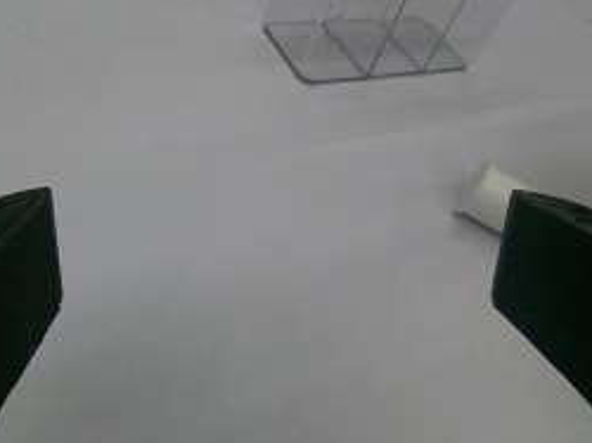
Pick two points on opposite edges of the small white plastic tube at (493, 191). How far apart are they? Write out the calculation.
Actual span ≈ 2.4 cm
Edges: (477, 221), (504, 174)
Span in pixels = √((504 − 477)² + (221 − 174)²) = 54 px
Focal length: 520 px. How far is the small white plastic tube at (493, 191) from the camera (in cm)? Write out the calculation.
Depth = focal length × actual span ÷ span in pixels = 520 × 2.4 ÷ 54 = 23.1 cm
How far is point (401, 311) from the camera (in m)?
0.20
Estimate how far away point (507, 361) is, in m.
0.20
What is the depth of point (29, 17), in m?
0.27
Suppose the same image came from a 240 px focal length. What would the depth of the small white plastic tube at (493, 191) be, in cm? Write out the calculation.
Depth = focal length × actual span ÷ span in pixels = 240 × 2.4 ÷ 54 = 10.7 cm
